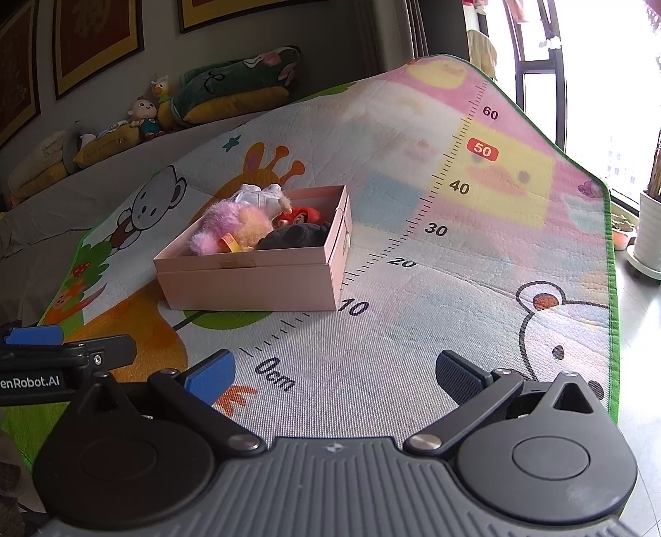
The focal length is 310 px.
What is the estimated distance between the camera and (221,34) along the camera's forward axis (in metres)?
0.98

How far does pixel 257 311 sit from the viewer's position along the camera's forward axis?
312mm

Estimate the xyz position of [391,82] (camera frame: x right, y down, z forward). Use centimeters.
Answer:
(11.1, -38.4, 51.0)

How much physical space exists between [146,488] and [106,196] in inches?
62.04

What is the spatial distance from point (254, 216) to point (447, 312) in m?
0.22

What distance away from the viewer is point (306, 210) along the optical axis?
393mm

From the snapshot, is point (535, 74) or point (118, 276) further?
point (535, 74)

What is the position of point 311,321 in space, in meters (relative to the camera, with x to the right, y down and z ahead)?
(-0.022, 0.039, 0.289)

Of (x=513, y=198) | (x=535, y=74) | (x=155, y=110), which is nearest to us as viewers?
(x=513, y=198)

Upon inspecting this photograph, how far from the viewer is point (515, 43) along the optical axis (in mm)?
1824

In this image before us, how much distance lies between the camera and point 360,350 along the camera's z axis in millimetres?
246

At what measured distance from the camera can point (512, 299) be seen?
28.1 cm

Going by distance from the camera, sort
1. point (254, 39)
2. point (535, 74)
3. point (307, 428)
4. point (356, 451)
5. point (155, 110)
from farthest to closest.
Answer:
point (535, 74)
point (155, 110)
point (254, 39)
point (307, 428)
point (356, 451)

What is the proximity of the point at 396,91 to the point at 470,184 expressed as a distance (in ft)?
0.77

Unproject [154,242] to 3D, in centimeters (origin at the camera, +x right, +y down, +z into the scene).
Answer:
(-36.1, -7.5, 54.5)

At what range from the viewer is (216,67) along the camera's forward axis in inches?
38.50

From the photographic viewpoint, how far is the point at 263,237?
325mm

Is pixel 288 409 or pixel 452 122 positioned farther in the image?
pixel 452 122

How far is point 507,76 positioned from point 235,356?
3.06 metres

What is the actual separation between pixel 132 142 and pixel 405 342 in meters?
1.41

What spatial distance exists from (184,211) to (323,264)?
443mm

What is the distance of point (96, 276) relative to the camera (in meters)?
0.47

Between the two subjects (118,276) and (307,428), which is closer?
(307,428)
